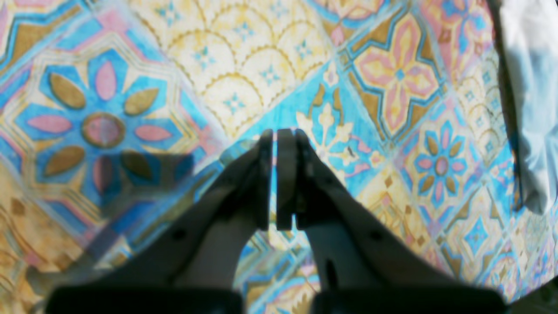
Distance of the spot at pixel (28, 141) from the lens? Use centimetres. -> Approximately 11 centimetres.
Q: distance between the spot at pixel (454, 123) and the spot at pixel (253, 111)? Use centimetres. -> Approximately 18 centimetres.
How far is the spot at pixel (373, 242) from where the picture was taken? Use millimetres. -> Approximately 61 millimetres.
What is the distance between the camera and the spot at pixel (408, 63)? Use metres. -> Approximately 0.18 metres.
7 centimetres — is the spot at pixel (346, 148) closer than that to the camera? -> No.
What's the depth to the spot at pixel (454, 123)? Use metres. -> Approximately 0.21 metres.
